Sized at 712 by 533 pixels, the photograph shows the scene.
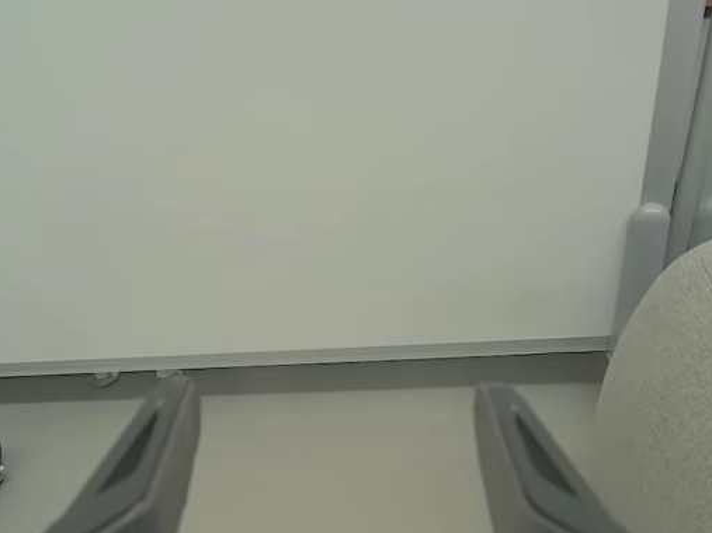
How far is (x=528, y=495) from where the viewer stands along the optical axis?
0.085 metres

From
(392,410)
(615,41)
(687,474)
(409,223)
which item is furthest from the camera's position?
(392,410)

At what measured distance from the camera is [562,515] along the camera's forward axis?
0.082 meters

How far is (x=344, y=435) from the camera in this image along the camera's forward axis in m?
0.792

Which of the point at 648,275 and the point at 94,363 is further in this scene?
the point at 94,363

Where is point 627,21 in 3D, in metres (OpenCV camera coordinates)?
(0.238, -0.214, 0.647)

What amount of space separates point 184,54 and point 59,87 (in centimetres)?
13.3

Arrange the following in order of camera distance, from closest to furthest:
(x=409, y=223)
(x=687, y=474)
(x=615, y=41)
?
(x=687, y=474) → (x=615, y=41) → (x=409, y=223)

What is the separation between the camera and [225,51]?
2.185ft

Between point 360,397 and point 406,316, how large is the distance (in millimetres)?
131

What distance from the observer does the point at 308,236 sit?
0.751 metres

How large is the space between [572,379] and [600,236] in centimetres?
19.7

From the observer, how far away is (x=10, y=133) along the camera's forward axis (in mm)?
707

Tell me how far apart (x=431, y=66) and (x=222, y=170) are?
9.05 inches

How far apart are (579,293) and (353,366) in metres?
0.298

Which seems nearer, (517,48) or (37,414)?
(517,48)

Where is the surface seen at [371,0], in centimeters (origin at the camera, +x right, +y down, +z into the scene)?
(1.3, -23.5, 64.3)

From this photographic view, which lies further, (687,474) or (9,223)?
(9,223)

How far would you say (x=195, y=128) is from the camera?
69.9 centimetres

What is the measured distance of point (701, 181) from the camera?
713 millimetres

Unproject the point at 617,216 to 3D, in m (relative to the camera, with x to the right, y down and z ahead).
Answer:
(0.265, -0.049, 0.731)

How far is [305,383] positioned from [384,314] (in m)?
0.164

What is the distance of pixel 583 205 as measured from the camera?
72.5cm
